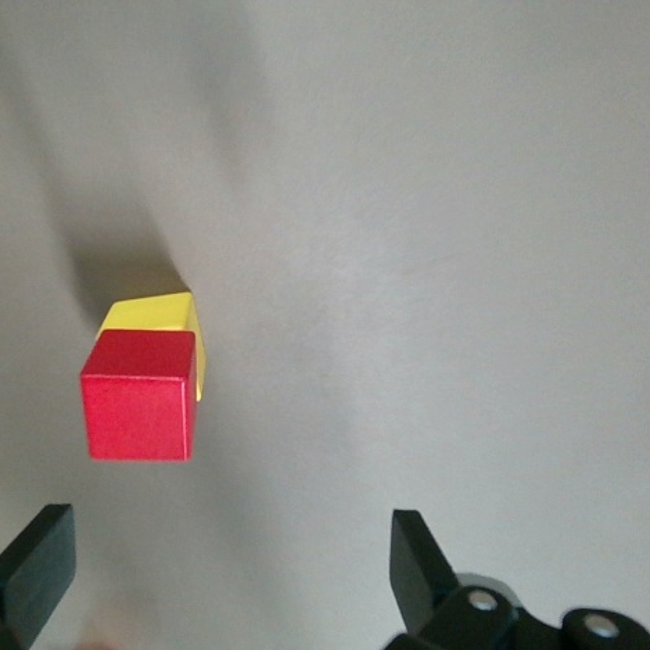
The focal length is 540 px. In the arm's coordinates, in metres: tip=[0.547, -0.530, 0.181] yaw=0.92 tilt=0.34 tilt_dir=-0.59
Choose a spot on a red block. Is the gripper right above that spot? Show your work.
Red block: pixel (139, 374)
Where the gripper would land: (242, 309)
Offset right in the picture ≈ -0.046 m
Offset up in the picture ≈ 0.008 m (measured parallel to the ground, though from here the point appears below the landing spot)
Picture right, in the arm's axes = (cos(yaw), sin(yaw)) = (cos(0.92), sin(0.92)) = (0.606, 0.796)
Picture up, in the arm's axes = (-sin(yaw), cos(yaw)) = (-0.796, 0.606)
Move = offset right * picture right + offset up * picture up = -0.046 * (0.606, 0.796) + 0.008 * (-0.796, 0.606) = (-0.034, -0.032) m
Target = tip + move = (0.547, -0.530) + (-0.034, -0.032) = (0.513, -0.562) m
Distance to move = sqrt((-0.034)^2 + (-0.032)^2) = 0.047 m
Lined up (within 0.02 m)? 0.047 >= 0.02, so no
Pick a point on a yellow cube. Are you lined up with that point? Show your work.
Yellow cube: pixel (160, 312)
Where the gripper would land: (242, 309)
Offset right in the picture ≈ -0.045 m
Offset up in the picture ≈ 0.013 m
Picture right, in the arm's axes = (cos(yaw), sin(yaw)) = (cos(0.92), sin(0.92)) = (0.606, 0.796)
Picture up, in the arm's axes = (-sin(yaw), cos(yaw)) = (-0.796, 0.606)
Move = offset right * picture right + offset up * picture up = -0.045 * (0.606, 0.796) + 0.013 * (-0.796, 0.606) = (-0.038, -0.028) m
Target = tip + move = (0.547, -0.530) + (-0.038, -0.028) = (0.509, -0.558) m
Distance to move = sqrt((-0.038)^2 + (-0.028)^2) = 0.047 m
Lined up (within 0.02 m)? 0.047 >= 0.02, so no
